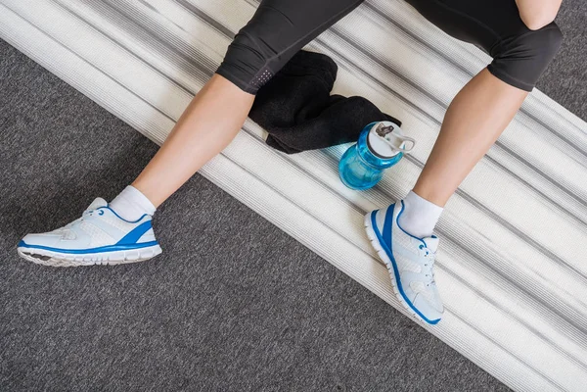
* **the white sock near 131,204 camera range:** 1.41 m
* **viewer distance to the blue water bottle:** 1.42 m
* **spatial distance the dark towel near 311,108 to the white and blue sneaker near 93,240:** 0.49 m
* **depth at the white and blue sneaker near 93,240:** 1.40 m
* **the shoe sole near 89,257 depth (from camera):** 1.40 m
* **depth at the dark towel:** 1.54 m
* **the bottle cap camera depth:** 1.41 m
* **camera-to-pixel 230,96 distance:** 1.41 m
